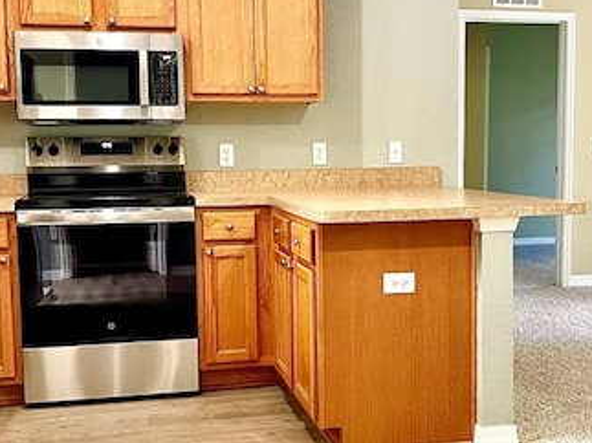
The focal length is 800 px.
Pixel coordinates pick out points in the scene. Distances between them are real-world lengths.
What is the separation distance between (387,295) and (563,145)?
3593 mm

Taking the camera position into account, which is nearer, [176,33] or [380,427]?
[380,427]

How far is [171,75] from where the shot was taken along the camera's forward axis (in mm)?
3722

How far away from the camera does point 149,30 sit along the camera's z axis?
375 centimetres

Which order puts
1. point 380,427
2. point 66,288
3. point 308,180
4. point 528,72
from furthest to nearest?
point 528,72
point 308,180
point 66,288
point 380,427

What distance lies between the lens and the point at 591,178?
238 inches

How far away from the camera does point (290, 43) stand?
3863 millimetres

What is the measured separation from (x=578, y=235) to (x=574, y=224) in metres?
0.09

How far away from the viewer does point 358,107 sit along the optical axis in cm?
424

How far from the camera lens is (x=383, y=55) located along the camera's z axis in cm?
422

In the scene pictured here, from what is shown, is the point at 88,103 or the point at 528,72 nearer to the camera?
the point at 88,103

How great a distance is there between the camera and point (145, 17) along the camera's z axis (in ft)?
12.3

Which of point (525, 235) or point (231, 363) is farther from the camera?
point (525, 235)

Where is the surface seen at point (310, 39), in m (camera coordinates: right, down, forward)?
(0.07, -0.88, 3.87)

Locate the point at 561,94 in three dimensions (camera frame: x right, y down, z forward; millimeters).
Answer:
(2013, -964, 5962)

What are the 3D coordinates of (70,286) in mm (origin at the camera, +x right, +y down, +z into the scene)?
(-995, 288, 3589)

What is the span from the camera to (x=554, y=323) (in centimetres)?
496

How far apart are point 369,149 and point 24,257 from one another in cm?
182

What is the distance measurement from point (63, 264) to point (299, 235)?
44.0 inches

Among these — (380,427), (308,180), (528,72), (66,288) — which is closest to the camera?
(380,427)

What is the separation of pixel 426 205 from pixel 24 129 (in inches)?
86.4

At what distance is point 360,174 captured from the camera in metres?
4.27

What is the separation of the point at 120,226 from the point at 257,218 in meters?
0.62
